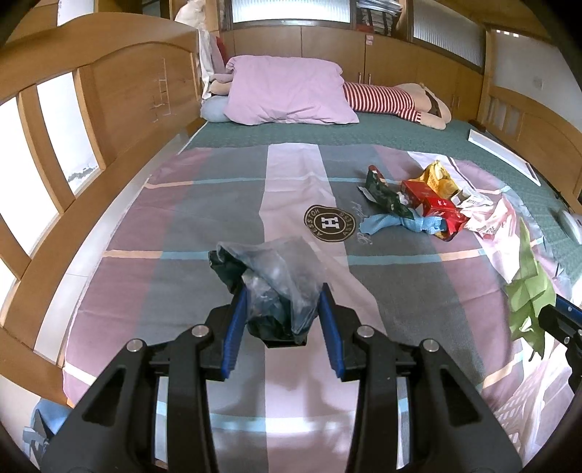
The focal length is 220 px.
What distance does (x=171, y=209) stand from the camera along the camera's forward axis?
0.368 metres

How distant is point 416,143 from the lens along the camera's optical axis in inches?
24.31

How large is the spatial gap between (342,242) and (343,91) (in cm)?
80.1

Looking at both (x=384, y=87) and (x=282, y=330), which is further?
(x=384, y=87)

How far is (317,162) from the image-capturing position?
0.480 m

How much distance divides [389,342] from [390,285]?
0.679 feet

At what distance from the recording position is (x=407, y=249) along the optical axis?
0.289 meters

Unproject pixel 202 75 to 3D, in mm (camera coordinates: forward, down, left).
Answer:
(764, -699, 354)

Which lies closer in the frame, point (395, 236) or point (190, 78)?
point (395, 236)

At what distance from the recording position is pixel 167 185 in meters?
0.431

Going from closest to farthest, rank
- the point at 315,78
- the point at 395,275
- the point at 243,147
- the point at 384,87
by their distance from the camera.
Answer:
the point at 395,275 < the point at 243,147 < the point at 315,78 < the point at 384,87

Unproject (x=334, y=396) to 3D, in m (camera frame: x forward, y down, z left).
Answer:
(0.162, 0.150, -0.048)

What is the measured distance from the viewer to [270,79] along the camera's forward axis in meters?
0.701

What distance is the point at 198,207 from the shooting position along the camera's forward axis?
368 millimetres

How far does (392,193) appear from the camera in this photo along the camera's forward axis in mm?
315

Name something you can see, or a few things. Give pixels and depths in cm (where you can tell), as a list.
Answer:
- bedspread (145,291): 24.6 cm
- clear bag (271,279)

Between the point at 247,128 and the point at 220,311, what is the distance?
72.0 centimetres

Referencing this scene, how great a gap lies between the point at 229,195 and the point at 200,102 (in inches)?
27.17
